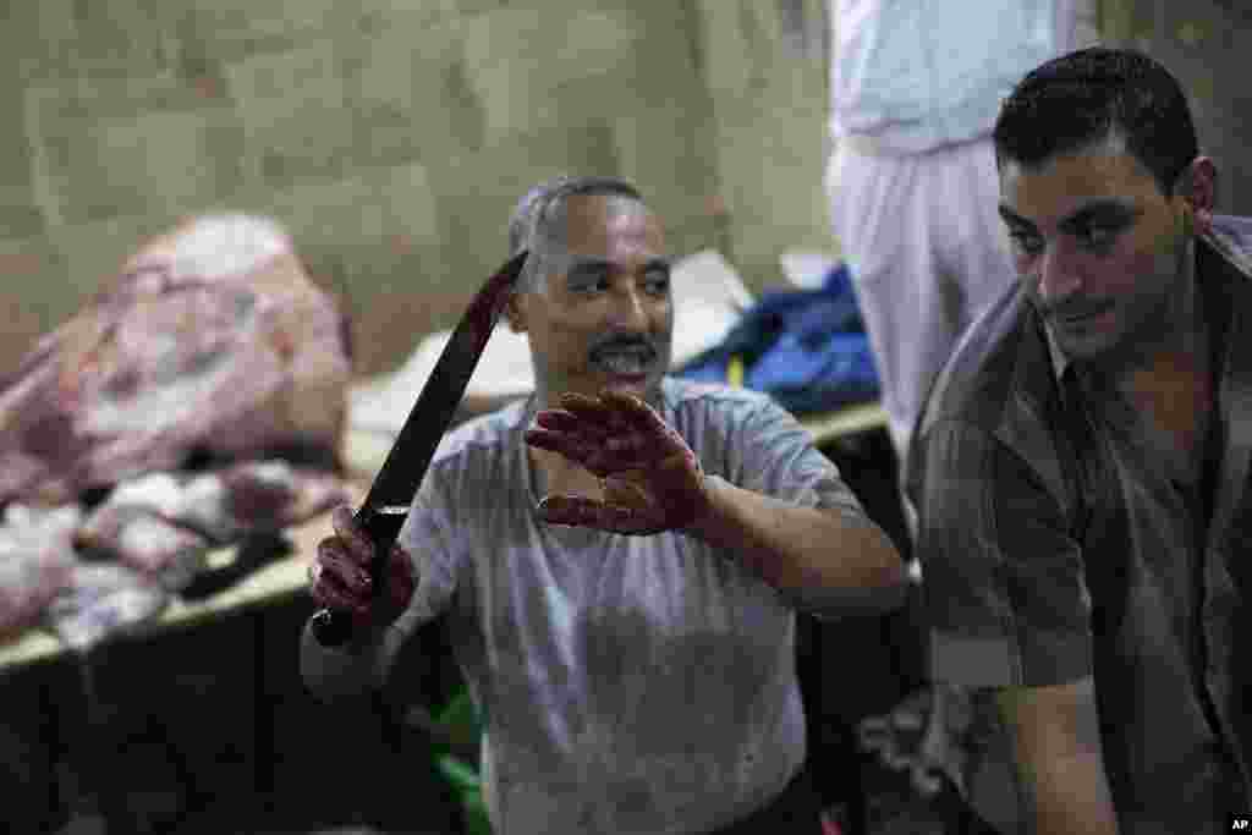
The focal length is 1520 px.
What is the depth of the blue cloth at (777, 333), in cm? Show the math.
Edges: (676, 374), (862, 316)
Actual size ≈ 34.8 cm
Size in pixels = sqrt((862 - 676)^2 + (374 - 316)^2) = 195 px
Depth = focal length * actual size / size in pixels = 1520 * 34.8 / 195 = 271.3 cm
